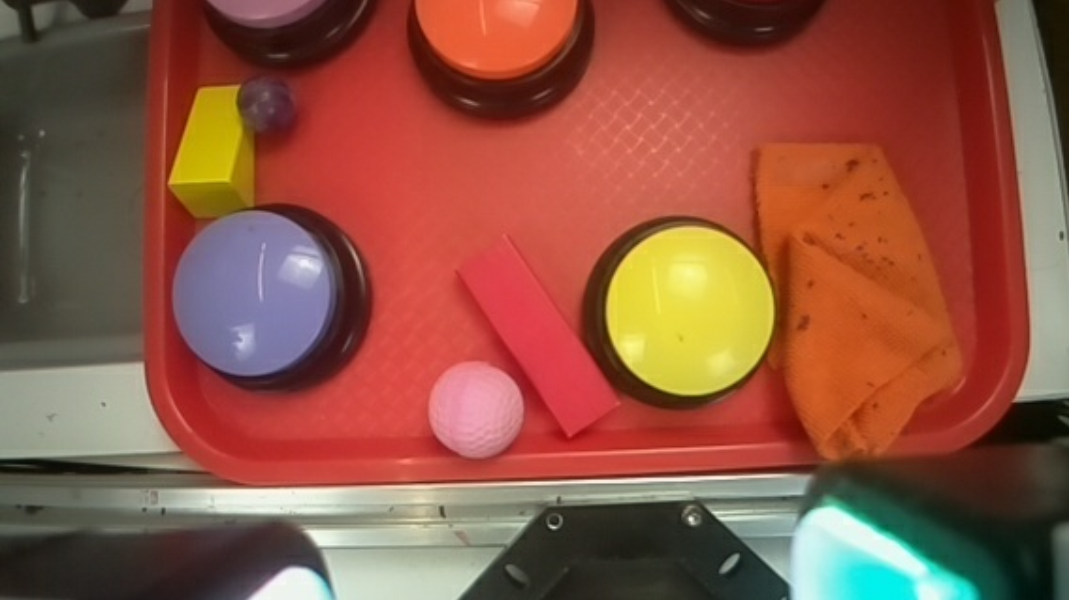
Moving from the small purple ball at (x=266, y=106) to the red block at (x=539, y=335), does the horizontal pixel coordinate increase? yes
If this photo were flipped top to bottom, would the pink dimpled ball at (x=473, y=407) appear to the left or right of the yellow wedge block at (x=213, y=155)? right
